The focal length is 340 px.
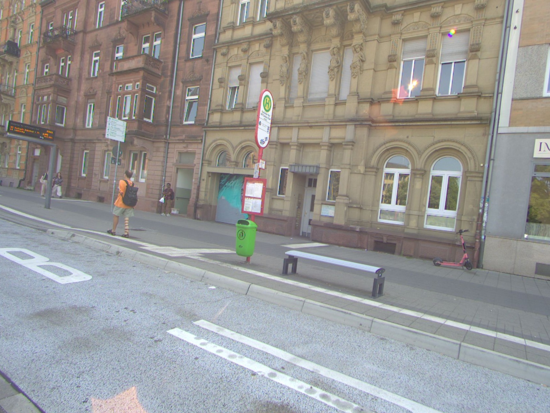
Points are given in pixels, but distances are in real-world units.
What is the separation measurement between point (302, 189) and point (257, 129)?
8.66 meters

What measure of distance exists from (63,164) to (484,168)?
28.4m

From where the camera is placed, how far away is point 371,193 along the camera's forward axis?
43.1 ft

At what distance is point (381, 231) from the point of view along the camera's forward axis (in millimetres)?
12509

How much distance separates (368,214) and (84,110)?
2335 centimetres

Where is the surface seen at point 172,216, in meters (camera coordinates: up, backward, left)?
(-0.54, -19.07, 5.61)

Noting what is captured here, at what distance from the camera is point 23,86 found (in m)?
32.6

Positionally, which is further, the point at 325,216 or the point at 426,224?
the point at 325,216

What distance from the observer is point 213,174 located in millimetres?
18704

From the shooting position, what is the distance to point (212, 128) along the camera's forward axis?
18.1 meters

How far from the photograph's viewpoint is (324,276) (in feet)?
22.8

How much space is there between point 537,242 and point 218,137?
14.5 m

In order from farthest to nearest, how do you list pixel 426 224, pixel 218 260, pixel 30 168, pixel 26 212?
pixel 30 168, pixel 26 212, pixel 426 224, pixel 218 260

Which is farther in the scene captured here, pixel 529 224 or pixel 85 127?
pixel 85 127

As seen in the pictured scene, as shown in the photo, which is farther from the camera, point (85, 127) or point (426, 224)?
point (85, 127)

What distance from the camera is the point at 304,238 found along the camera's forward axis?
14712mm

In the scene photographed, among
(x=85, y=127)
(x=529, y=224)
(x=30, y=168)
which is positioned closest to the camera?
(x=529, y=224)

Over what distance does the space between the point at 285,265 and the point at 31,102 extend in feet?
110

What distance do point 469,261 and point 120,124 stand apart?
55.1ft

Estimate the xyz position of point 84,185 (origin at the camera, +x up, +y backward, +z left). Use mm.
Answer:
(1452, -25923, 13918)

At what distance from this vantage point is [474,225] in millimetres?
10944

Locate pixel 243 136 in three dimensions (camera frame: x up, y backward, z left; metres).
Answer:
(3.31, -17.08, 1.51)

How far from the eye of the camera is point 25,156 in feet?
104
